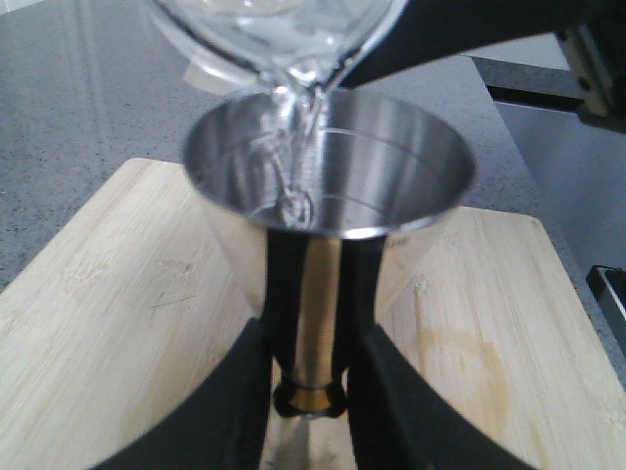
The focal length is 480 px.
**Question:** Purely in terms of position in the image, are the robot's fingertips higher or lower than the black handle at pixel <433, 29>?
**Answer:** lower

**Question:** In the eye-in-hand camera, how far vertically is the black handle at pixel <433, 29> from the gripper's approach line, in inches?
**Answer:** 2.8 inches up

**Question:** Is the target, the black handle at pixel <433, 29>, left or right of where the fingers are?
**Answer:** right

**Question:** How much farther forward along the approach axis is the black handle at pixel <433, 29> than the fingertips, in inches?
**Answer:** 0.2 inches

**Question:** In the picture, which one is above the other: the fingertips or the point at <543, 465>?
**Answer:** the fingertips

